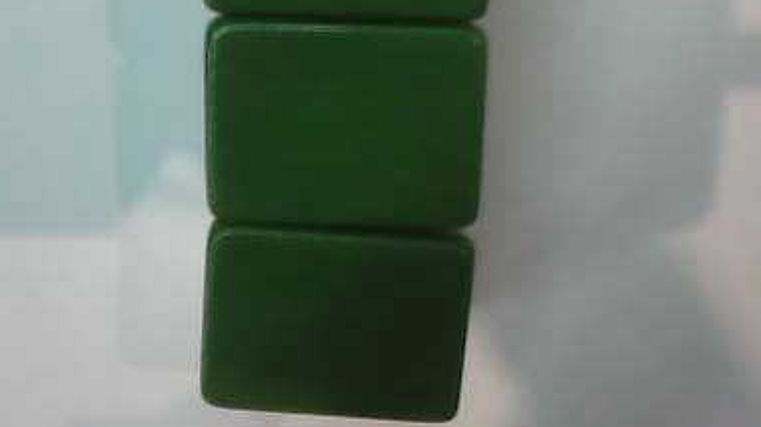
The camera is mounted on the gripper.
**Can you estimate how wide the tile at (324, 322) actually is? Roughly is fine.**
About 4 cm.

**what is distance of the tile at (324, 322) to the camera
Roughly is fine.**
About 15 cm.

